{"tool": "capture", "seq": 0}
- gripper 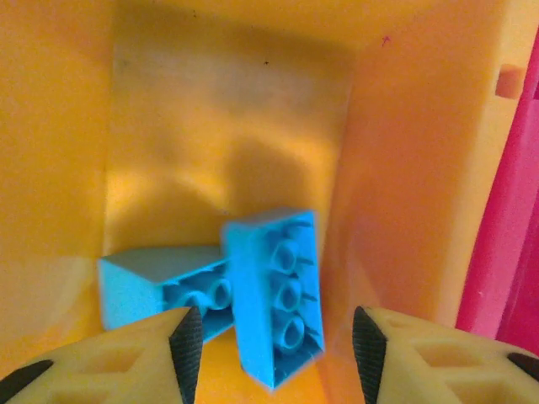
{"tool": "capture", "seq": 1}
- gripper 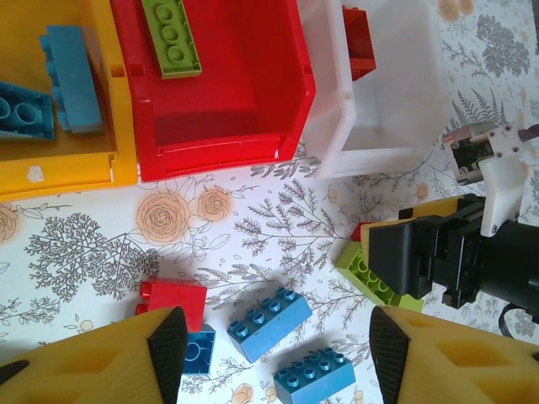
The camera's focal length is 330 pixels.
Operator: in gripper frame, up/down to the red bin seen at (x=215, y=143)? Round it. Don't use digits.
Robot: one centimetre up
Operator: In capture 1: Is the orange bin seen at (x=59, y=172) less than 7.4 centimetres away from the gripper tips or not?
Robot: nope
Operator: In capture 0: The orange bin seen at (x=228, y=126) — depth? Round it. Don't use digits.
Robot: fourteen centimetres
